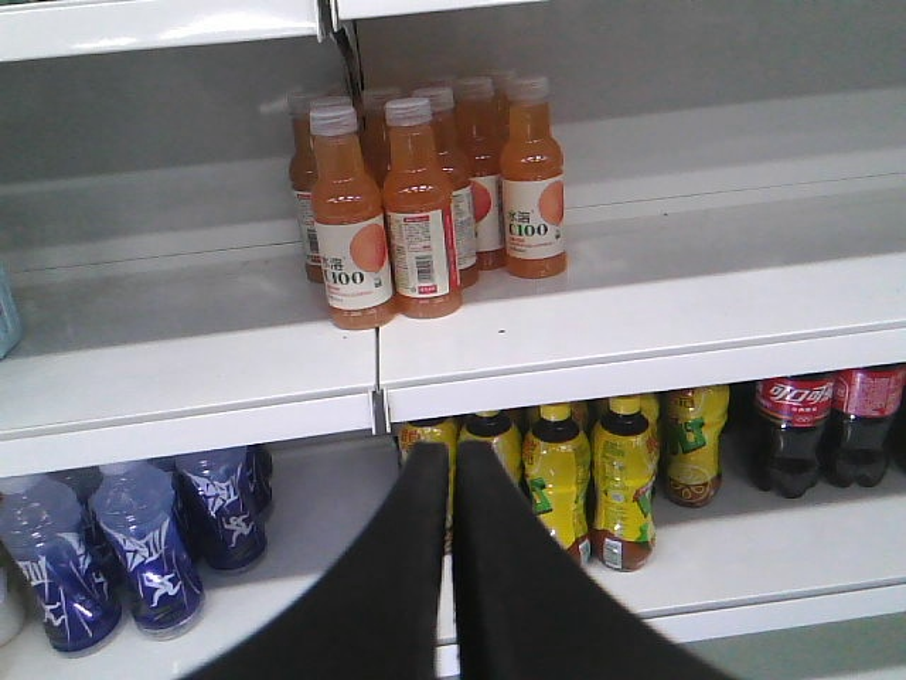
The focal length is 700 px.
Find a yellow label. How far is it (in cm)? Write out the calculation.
Location: (555, 466)
Opposite edges: (530, 489), (586, 489)
Apparent size = 586 - 530 = 56 px
Real size ≈ 5.7 cm
Distance from the camera = focal length * real size / apparent size = 700 * 5.7 / 56 = 71.2 cm
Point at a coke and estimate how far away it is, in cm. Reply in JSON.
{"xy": [790, 403], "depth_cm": 76.6}
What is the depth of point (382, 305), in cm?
65.7
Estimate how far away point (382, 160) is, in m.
0.640
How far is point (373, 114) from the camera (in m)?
0.659
